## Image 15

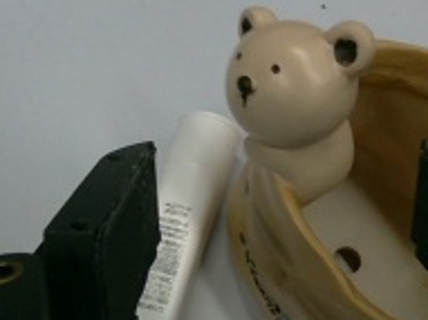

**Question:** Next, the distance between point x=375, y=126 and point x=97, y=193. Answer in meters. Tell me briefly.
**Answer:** Around 0.097 m.

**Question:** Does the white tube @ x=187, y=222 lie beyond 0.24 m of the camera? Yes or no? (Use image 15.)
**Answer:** no

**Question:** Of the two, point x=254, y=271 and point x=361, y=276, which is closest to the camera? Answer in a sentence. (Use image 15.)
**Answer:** Point x=254, y=271 is closer.

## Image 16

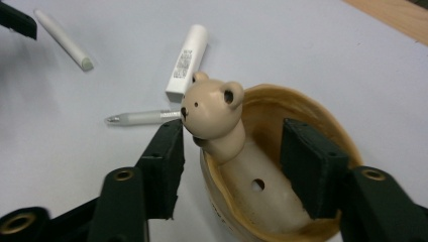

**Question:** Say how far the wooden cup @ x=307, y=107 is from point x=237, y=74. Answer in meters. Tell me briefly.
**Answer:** About 0.121 m.

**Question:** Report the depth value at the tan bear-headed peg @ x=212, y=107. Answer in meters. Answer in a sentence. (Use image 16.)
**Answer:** I'd estimate 0.084 m.

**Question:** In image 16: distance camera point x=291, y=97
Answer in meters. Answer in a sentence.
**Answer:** It's 0.116 m away.

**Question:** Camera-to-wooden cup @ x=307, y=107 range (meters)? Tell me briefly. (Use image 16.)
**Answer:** Approximately 0.114 m.

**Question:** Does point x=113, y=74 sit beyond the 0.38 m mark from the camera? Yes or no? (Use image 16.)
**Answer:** no

